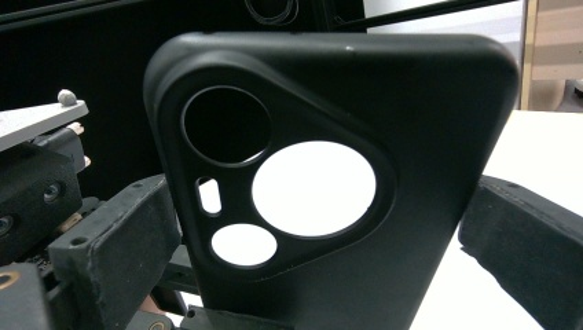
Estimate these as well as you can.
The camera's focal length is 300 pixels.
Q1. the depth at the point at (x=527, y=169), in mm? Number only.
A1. 306

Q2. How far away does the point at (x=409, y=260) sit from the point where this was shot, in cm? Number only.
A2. 6.8

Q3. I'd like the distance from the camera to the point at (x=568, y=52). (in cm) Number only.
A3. 109.7

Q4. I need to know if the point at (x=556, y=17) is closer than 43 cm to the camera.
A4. No

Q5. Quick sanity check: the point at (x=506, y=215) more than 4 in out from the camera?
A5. No

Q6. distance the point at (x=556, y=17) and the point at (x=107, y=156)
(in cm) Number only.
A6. 175.4

